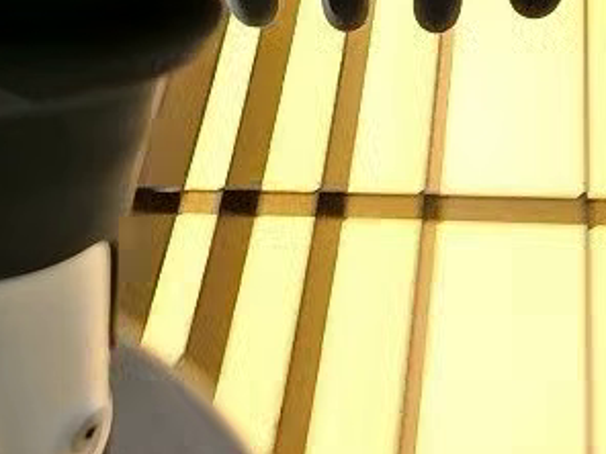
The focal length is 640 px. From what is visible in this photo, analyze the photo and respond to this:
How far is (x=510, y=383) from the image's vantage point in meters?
0.743

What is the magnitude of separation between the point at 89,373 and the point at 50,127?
3.16 inches

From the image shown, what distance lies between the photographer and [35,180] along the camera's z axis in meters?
0.063

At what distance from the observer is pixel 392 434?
2.521 feet

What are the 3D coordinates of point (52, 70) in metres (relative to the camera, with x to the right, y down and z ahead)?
(-0.020, -0.013, 0.053)

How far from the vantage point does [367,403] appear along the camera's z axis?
788 mm

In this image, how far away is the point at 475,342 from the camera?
2.524 ft

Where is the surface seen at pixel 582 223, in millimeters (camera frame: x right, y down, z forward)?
(338, -4, 768)

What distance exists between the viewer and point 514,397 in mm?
737

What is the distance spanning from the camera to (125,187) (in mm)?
80

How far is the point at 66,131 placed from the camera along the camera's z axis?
0.194 feet

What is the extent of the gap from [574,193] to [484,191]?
0.359ft

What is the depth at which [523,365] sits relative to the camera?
0.743 m

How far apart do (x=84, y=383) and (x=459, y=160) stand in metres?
0.774

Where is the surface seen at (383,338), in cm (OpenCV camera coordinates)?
(10.0, 13.7, 80.7)
